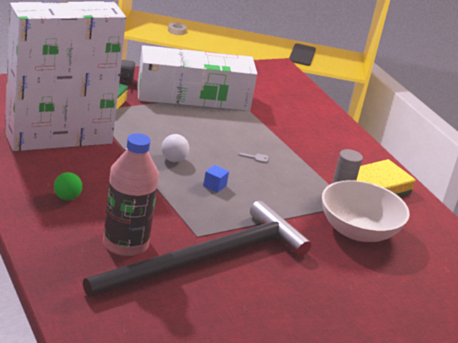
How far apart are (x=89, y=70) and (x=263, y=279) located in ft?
1.397

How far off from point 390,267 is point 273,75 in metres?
0.607

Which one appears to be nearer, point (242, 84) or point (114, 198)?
point (114, 198)

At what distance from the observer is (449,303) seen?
1315mm

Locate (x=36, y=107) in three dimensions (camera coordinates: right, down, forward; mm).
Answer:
(-292, -97, 1446)

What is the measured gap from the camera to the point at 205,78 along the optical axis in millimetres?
1668

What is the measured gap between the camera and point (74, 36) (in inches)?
55.37

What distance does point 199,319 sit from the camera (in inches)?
47.32

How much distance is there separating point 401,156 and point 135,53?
3.770ft

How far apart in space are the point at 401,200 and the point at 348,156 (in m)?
0.106

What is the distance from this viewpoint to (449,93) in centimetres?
379.3

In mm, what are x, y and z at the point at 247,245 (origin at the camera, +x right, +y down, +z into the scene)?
(26, 104, 1334)

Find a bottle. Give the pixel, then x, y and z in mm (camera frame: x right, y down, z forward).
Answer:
[131,199], at (-128, 36, 1242)

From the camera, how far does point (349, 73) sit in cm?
303.0

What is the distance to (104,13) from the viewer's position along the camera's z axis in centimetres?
142.2

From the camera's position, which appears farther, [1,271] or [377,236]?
[1,271]

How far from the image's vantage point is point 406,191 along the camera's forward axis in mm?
1545

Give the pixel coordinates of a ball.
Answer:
(174, 148)

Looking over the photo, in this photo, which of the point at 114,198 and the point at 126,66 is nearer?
the point at 114,198
